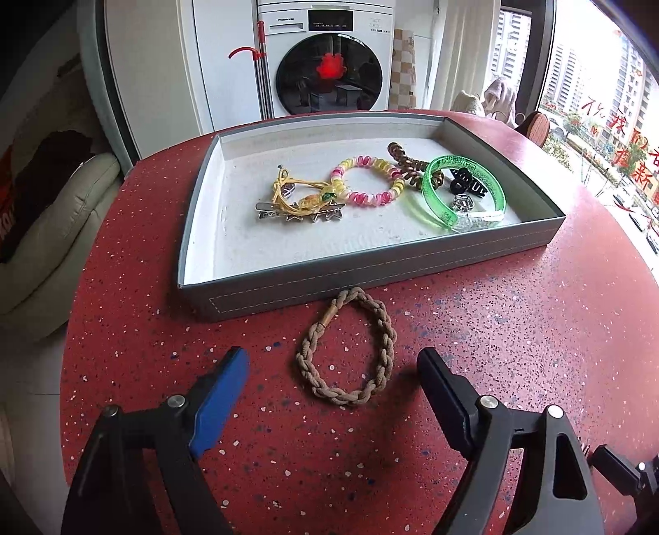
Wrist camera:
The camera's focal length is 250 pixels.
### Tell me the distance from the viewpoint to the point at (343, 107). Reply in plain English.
It's 39.8 inches away.

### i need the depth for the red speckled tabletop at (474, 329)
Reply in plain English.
Its depth is about 5.2 inches.

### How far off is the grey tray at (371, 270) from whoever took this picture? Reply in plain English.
5.1 inches, roughly.

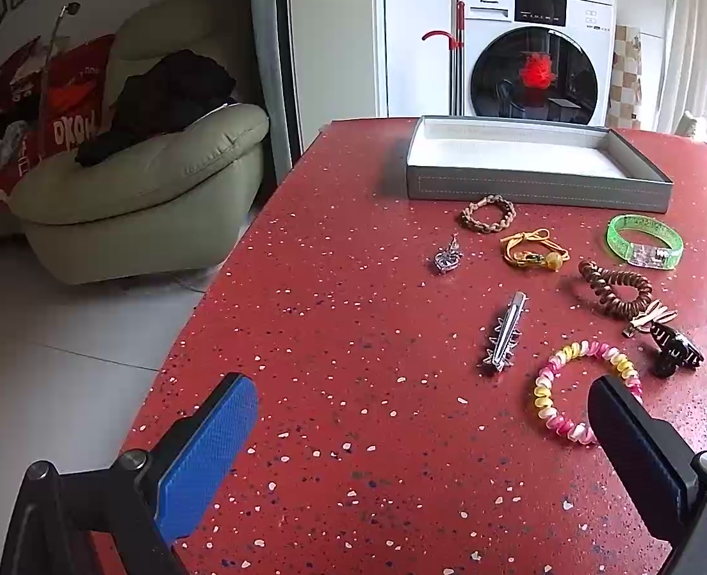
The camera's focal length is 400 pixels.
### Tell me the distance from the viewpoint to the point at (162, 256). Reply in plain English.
It's 43.7 inches away.

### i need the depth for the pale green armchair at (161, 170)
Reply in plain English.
Its depth is about 37.4 inches.

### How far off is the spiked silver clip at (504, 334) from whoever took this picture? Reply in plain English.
8.8 inches, roughly.

